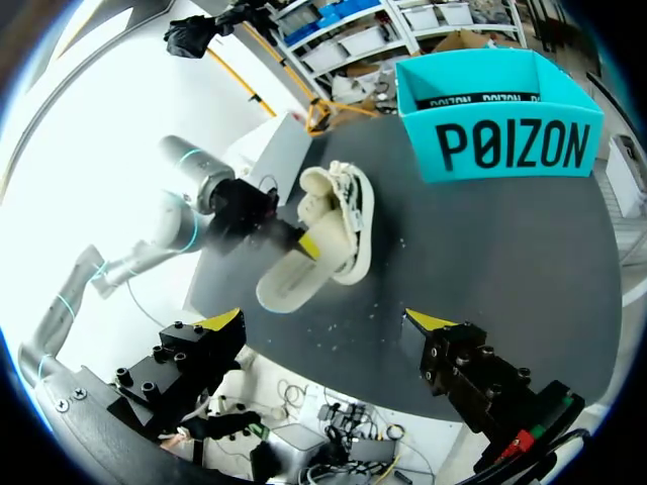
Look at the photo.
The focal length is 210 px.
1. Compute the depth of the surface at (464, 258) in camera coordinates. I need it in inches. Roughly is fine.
approximately 11 inches
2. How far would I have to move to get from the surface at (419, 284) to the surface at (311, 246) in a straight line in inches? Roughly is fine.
approximately 7 inches
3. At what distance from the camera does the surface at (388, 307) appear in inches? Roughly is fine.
approximately 12 inches
